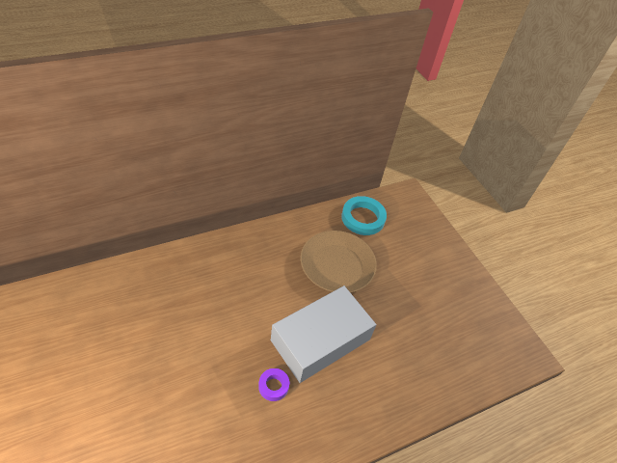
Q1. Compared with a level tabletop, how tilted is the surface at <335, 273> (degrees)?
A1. 0°

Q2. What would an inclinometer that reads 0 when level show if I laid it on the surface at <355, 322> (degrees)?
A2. 0°

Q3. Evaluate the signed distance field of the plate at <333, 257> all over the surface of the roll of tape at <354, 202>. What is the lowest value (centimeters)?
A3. 2.7 centimeters

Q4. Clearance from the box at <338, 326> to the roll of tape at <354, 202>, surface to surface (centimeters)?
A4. 21.0 centimeters

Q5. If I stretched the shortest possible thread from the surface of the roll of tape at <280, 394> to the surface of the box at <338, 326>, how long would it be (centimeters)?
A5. 1.7 centimeters

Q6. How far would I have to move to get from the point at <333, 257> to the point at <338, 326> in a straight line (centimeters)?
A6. 23.3 centimeters

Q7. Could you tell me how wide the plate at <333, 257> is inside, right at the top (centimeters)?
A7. 17.5 centimeters

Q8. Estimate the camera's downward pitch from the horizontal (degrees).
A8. 50°

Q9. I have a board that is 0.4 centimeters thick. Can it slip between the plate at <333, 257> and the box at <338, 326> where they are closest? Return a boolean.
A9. True

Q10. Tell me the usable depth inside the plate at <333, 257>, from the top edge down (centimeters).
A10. 2.1 centimeters

